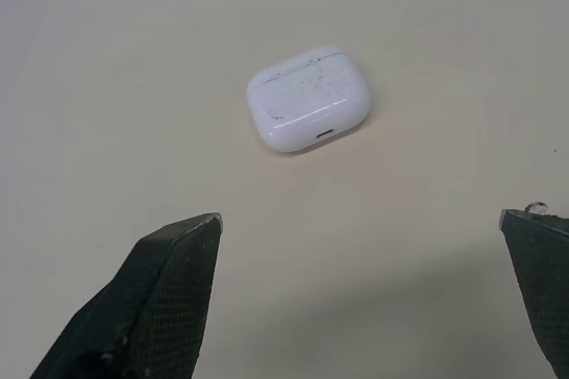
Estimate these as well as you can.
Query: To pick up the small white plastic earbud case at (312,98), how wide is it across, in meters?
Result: Around 0.049 m
